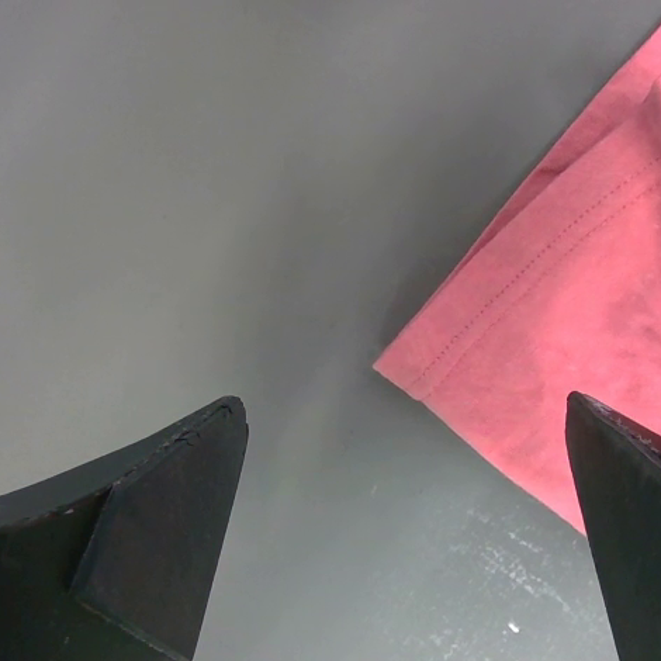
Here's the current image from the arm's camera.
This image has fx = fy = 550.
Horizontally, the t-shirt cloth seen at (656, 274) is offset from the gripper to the right.
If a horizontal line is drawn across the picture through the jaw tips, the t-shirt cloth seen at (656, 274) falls above it.
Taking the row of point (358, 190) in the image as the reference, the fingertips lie below it.
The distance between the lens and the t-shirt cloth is 17 cm.
